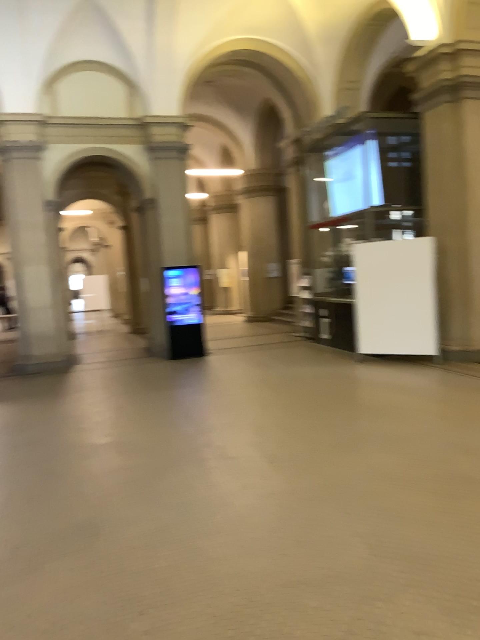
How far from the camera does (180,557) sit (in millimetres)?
3014

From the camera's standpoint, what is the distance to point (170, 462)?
453cm

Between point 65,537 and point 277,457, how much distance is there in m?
1.79

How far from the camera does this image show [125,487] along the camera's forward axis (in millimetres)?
4082

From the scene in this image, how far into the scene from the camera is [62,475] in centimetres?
441

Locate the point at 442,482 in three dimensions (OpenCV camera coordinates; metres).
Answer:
(1.44, 1.20, 3.78)

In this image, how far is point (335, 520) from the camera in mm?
3322

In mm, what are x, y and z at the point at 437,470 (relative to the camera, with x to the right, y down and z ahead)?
(1483, 1173, 4000)

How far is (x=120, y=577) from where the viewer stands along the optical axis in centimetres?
287

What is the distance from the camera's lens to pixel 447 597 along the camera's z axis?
2.50 m

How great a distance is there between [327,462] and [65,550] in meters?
2.05

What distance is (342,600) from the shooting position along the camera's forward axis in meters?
2.54

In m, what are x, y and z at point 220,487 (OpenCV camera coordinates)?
(-0.14, 1.29, 3.94)

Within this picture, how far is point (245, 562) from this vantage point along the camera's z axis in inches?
115
